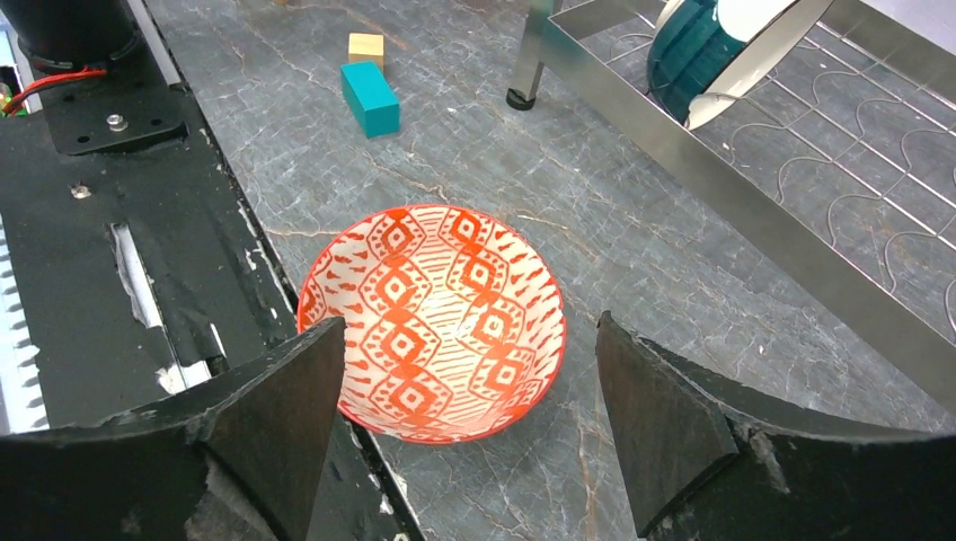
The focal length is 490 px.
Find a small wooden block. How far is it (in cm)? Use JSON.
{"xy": [366, 90], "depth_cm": 33.1}
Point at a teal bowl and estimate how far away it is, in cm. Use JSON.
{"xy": [725, 40], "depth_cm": 26.4}
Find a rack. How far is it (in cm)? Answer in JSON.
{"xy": [817, 166], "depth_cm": 40.1}
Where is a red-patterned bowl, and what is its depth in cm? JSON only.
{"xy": [436, 282], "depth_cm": 26.6}
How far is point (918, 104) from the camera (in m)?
0.476
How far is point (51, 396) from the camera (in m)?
0.220
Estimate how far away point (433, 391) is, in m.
0.240
